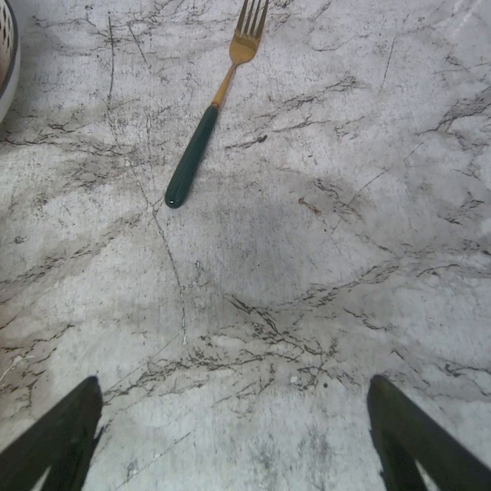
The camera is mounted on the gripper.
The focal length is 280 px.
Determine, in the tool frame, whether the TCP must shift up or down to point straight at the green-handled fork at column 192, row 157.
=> Move up.
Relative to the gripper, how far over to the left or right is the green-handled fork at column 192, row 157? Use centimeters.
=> It comes to 3.5 cm left.
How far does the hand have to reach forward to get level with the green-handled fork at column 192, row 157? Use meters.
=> Around 0.151 m forward.
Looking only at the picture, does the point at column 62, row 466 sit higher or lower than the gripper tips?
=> In the picture, the point at column 62, row 466 appears lower than the gripper tips.
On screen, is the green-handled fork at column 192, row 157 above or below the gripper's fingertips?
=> In the image, the green-handled fork at column 192, row 157 is above the gripper's fingertips.
